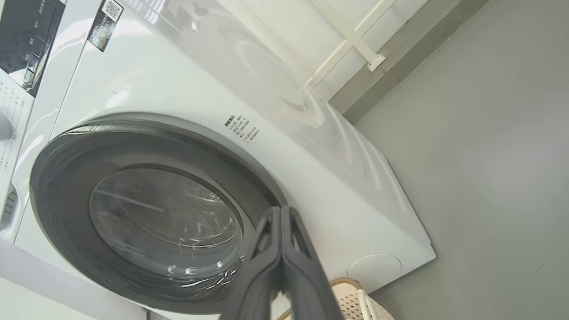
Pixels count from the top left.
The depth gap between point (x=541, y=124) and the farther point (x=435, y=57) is 51.6 cm.
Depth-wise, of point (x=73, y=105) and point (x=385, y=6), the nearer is point (x=73, y=105).
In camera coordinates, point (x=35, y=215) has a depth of 47.6 cm.
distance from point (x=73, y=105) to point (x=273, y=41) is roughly 101.2 cm
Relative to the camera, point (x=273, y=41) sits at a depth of 129.2 cm.
